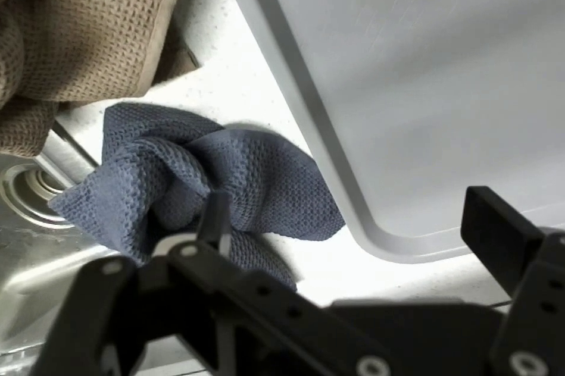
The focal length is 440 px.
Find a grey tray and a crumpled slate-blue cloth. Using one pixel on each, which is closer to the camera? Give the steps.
Grey tray: pixel (475, 97), depth ≈ 29.1 cm
Crumpled slate-blue cloth: pixel (261, 179), depth ≈ 32.8 cm
Compare the depths: 29.1 < 32.8
Closer to the camera: grey tray
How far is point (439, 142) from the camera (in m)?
0.316
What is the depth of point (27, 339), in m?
0.592
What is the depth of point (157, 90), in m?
0.309
